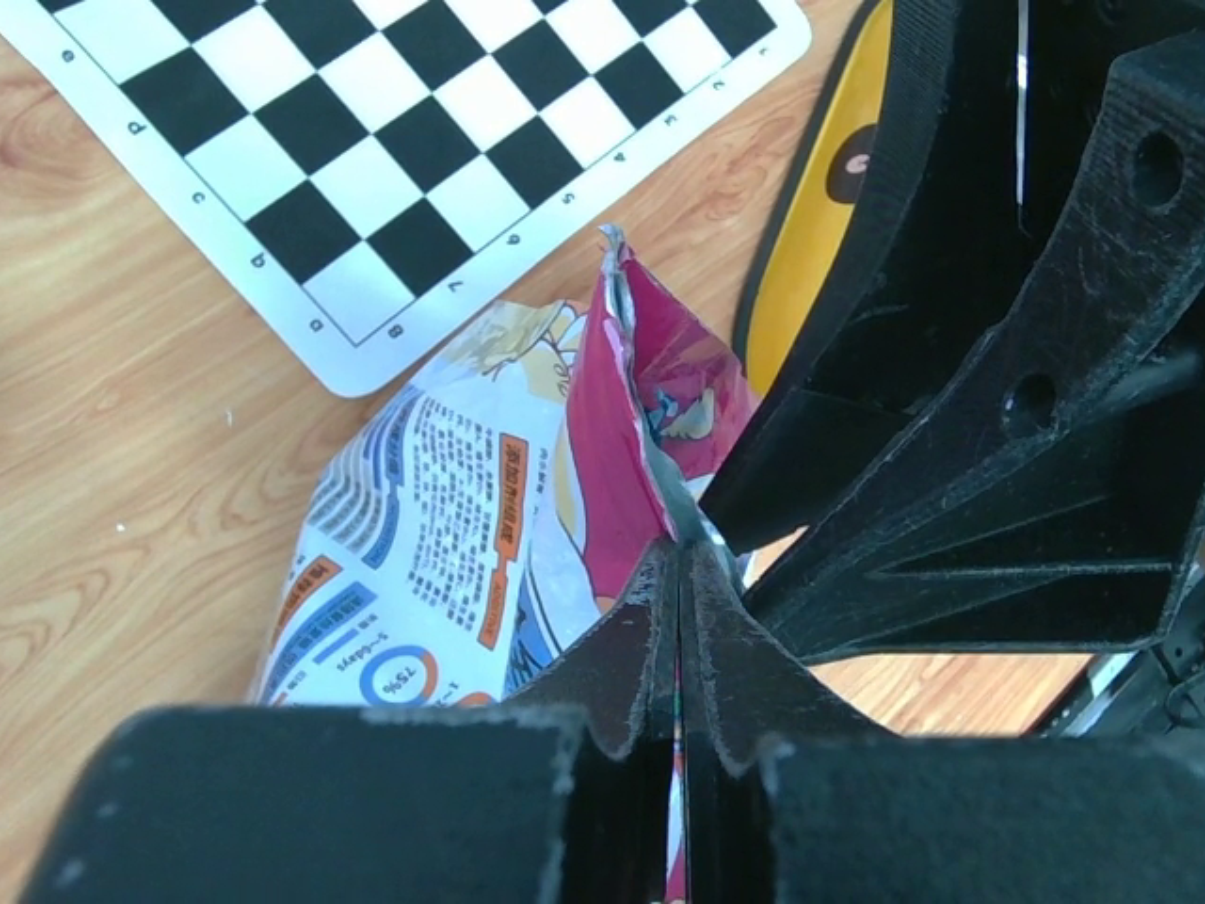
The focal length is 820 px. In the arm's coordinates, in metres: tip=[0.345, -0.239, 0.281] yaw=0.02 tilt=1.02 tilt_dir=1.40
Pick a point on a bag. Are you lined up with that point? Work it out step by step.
Bag: pixel (420, 547)
Where the gripper would land if lowered vertically: (524, 547)
Gap right in the picture: about -0.048 m
Gap up in the picture: about 0.000 m
Picture right, in the arm's axes = (cos(yaw), sin(yaw)) = (cos(0.02), sin(0.02)) = (1.000, 0.020)
Picture up, in the arm's axes = (-sin(yaw), cos(yaw)) = (-0.020, 1.000)
Move = gap right * picture right + gap up * picture up = -0.048 * (1.000, 0.020) + 0.000 * (-0.020, 1.000) = (-0.048, -0.001) m
Goal = tip + move = (0.345, -0.239) + (-0.048, -0.001) = (0.297, -0.240) m
Length of the move = sqrt((-0.048)^2 + (-0.001)^2) = 0.048 m
Lined up (within 0.02 m)? 0.048 >= 0.02, so no
